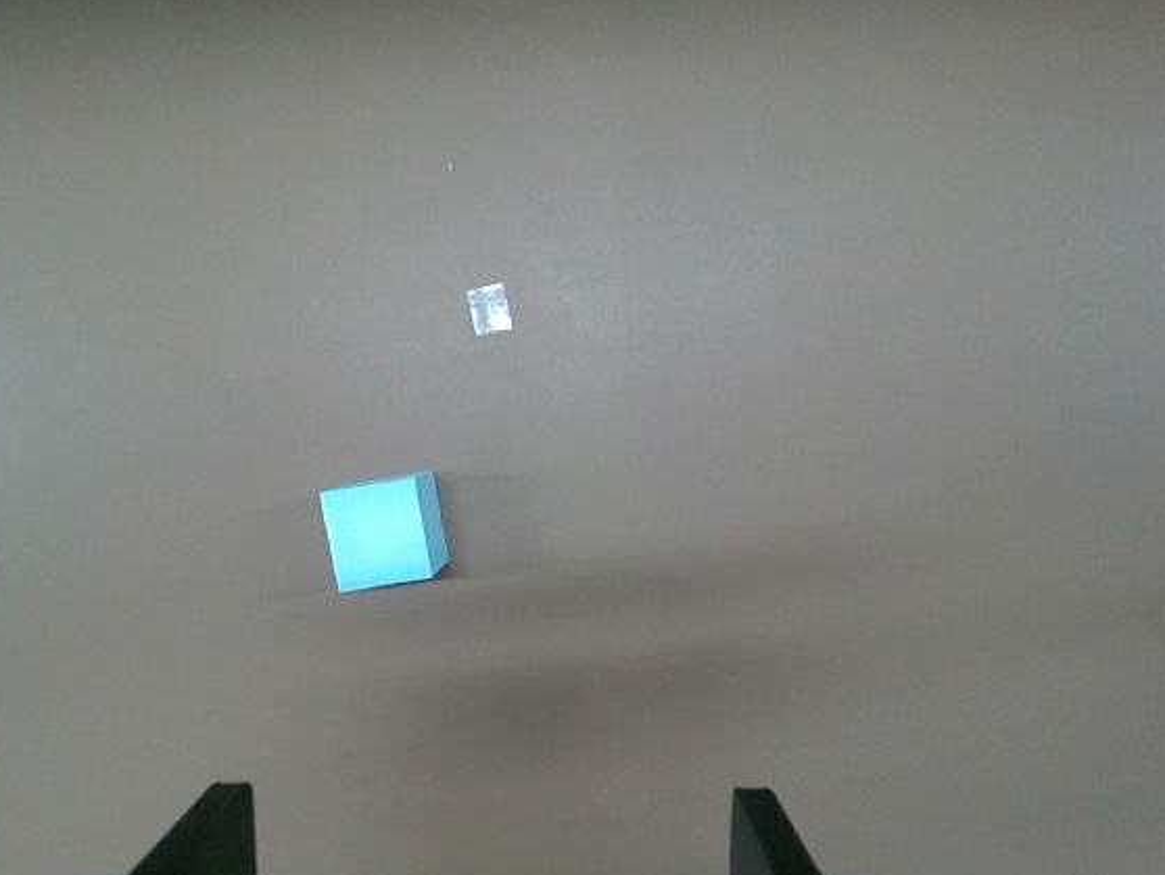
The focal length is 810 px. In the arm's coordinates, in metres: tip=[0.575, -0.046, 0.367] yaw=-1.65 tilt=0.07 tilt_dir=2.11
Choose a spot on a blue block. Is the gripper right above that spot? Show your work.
Blue block: pixel (385, 525)
Spot straight below the gripper: (562, 519)
Error right in the image ≈ -0.102 m
Error up in the image ≈ 0.009 m
Image right, in the arm's axes = (cos(yaw), sin(yaw)) = (cos(-1.65), sin(-1.65)) = (-0.079, -0.997)
Image up, in the arm's axes = (-sin(yaw), cos(yaw)) = (0.997, -0.079)
Move = error right × image right + error up × image up = -0.102 × (-0.079, -0.997) + 0.009 × (0.997, -0.079) = (0.017, 0.101) m
New position = tip + move = (0.575, -0.046) + (0.017, 0.101) = (0.592, 0.055) m
Distance to move = √(0.017² + 0.101²) = 0.102 m
Lined up (within 0.02 m)? 0.102 ≥ 0.02, so no
